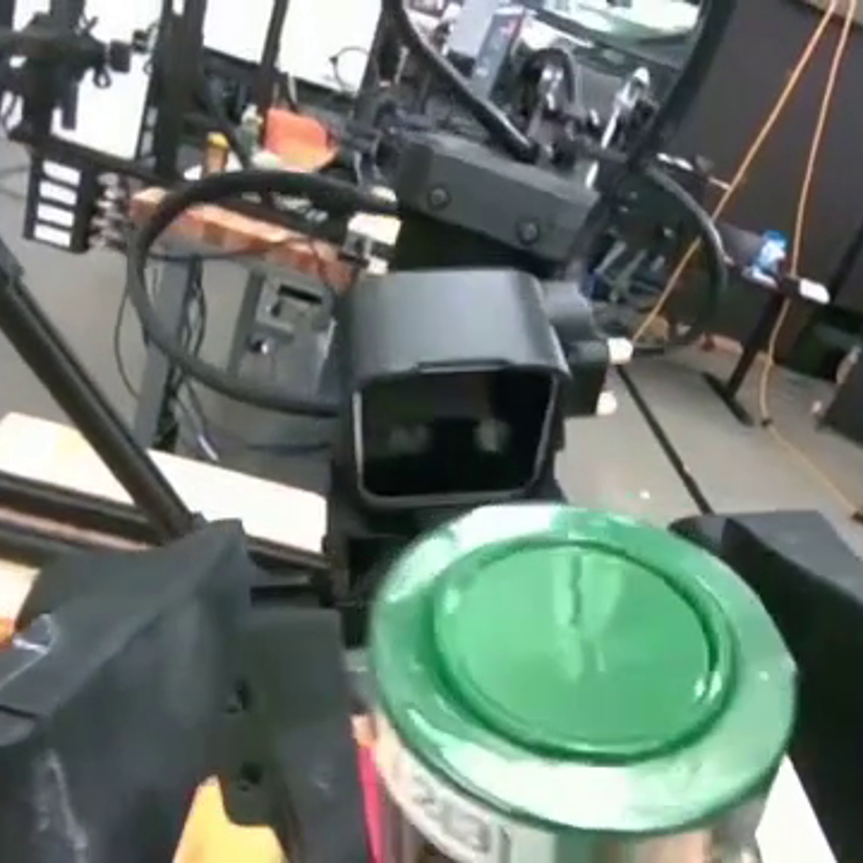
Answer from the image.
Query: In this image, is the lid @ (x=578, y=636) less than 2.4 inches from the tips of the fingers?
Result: yes
